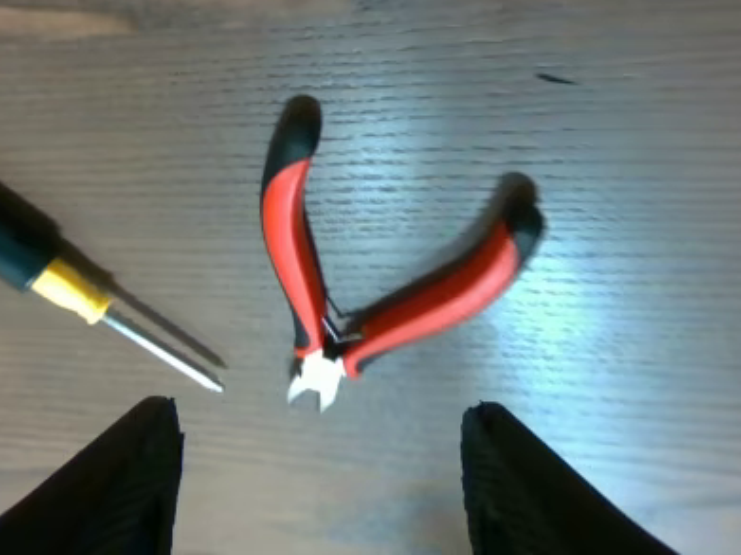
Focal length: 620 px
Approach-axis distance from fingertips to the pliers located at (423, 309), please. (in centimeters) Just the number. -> 8.6
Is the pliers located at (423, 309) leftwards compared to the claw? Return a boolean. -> false
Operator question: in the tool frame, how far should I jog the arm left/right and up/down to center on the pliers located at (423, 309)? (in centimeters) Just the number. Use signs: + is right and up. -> [3.1, -3.7]
